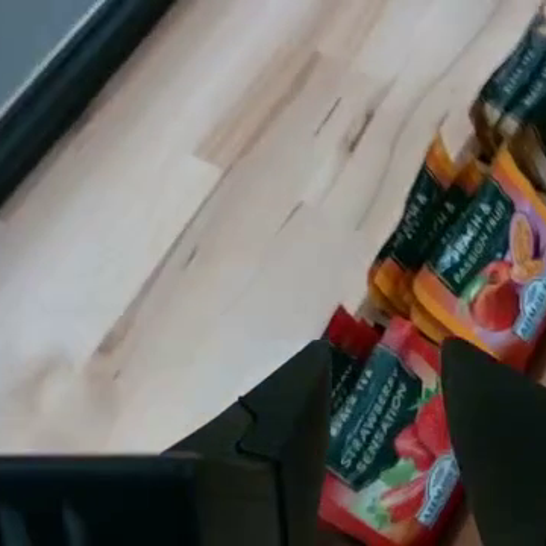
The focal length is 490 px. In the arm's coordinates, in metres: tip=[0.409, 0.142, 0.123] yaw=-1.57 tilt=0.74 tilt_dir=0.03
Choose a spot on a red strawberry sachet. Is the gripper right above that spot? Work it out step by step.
Red strawberry sachet: at (378, 454)
Where the gripper would land: (381, 400)
Offset right in the picture ≈ -0.001 m
Offset up in the picture ≈ -0.016 m
Picture right, in the arm's axes = (cos(yaw), sin(yaw)) = (cos(-1.57), sin(-1.57)) = (0.001, -1.000)
Picture up, in the arm's axes = (-sin(yaw), cos(yaw)) = (1.000, 0.001)
Move = offset right * picture right + offset up * picture up = -0.001 * (0.001, -1.000) + (-0.016) * (1.000, 0.001) = (-0.016, 0.001) m
Goal = tip + move = (0.409, 0.142) + (-0.016, 0.001) = (0.393, 0.143) m
Length of the move = sqrt((-0.016)^2 + 0.001^2) = 0.016 m
Lined up (within 0.02 m)? 0.016 < 0.02, so yes
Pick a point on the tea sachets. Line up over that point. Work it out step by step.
Tea sachets: at (493, 273)
Where the gripper would land: (381, 400)
Offset right in the picture ≈ 0.043 m
Offset up in the picture ≈ 0.046 m
Picture right, in the arm's axes = (cos(yaw), sin(yaw)) = (cos(-1.57), sin(-1.57)) = (0.001, -1.000)
Picture up, in the arm's axes = (-sin(yaw), cos(yaw)) = (1.000, 0.001)
Move = offset right * picture right + offset up * picture up = 0.043 * (0.001, -1.000) + 0.046 * (1.000, 0.001) = (0.046, -0.043) m
Goal = tip + move = (0.409, 0.142) + (0.046, -0.043) = (0.455, 0.099) m
Length of the move = sqrt(0.046^2 + (-0.043)^2) = 0.063 m
Lined up already (within 0.02 m)? 0.063 >= 0.02, so no
